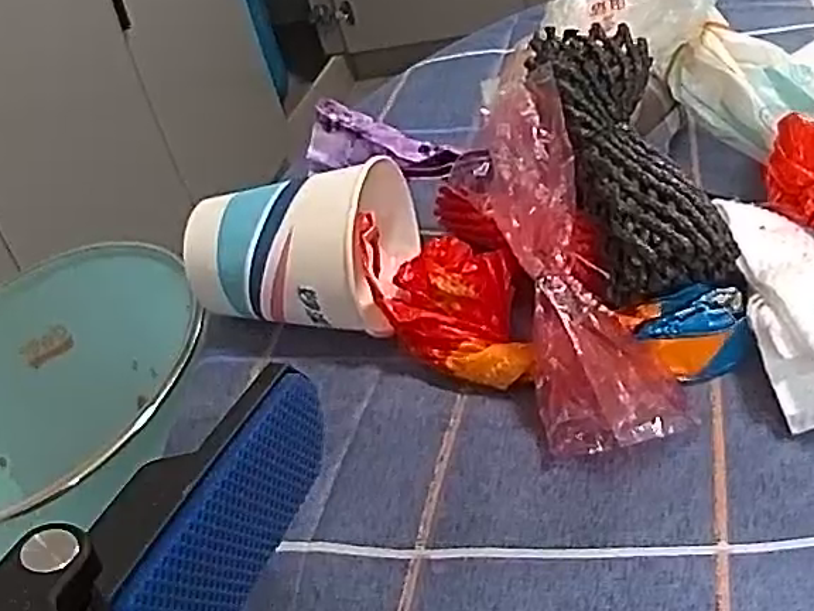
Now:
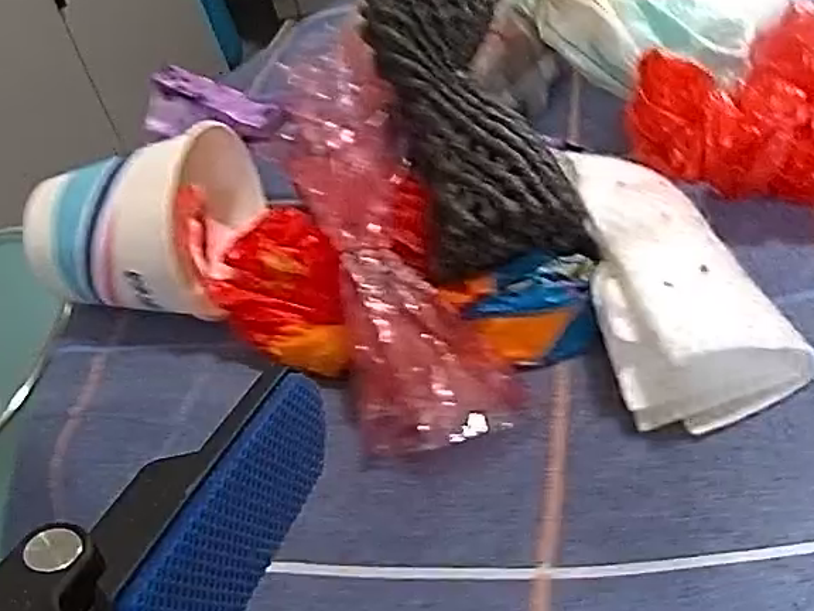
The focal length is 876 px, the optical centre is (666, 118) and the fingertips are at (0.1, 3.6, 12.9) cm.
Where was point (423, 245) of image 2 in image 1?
[606, 274]
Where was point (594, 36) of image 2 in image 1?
[725, 97]
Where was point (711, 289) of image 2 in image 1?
out of view
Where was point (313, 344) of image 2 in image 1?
[489, 359]
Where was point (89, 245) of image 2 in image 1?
[258, 264]
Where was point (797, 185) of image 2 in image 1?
out of view
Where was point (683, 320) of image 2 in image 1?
out of view
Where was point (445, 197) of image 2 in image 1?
[624, 233]
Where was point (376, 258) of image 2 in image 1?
[564, 284]
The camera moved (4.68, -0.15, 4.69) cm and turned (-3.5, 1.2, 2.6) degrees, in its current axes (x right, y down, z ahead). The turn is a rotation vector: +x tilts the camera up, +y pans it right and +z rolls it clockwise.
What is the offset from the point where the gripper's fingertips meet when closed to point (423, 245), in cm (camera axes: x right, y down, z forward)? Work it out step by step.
Same point in image 1: (606, 274)
Lens distortion: small
Without the rotation = (606, 274) rotated by (3.5, -1.2, -2.6) degrees = (594, 222)
Disparity in x = 594 - 423 = 171 px
Pixels from centre = 594 - 666 = -72 px
Depth = (focal length * move right - pixels from centre * move ahead) / disparity = (876 * 4.68 - (-72) * 4.69) / 171 = (4099.68 - (-337.68)) / 171 = 4437.36 / 171 = 25.9 cm
Right of the camera ≈ -7.5 cm
Down from the camera ≈ 3.9 cm
From the fingertips = (right, down, depth) - fingertips = (-7.5, 3.9, 25.9) - (0.1, 3.6, 12.9) = (-7.6, 0.3, 13.0) cm
Between the fingers? no
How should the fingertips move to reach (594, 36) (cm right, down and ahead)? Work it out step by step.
Same point in image 1: (725, 97)
Lens distortion: small
Without the rotation = (725, 97) rotated by (3.5, -1.2, -2.6) degrees = (705, 41)
Disparity in x = 705 - 594 = 111 px
Pixels from centre = 705 - 666 = 39 px
Depth = (focal length * move right - pixels from centre * move ahead) / disparity = (876 * 4.68 - 39 * 4.69) / 111 = (4099.68 - 182.91) / 111 = 3916.77 / 111 = 35.3 cm
Right of the camera = (x - centre x) * depth / focal length = (594 - 666) * 35.3 / 876 = -2.9 cm
Down from the camera = (y - centre y) * depth / focal length = (36 - 118) * 35.3 / 876 = -3.3 cm
From the fingertips = (right, down, depth) - fingertips = (-2.9, -3.3, 35.3) - (0.1, 3.6, 12.9) = (-3.0, -6.9, 22.4) cm
Between the fingers? no
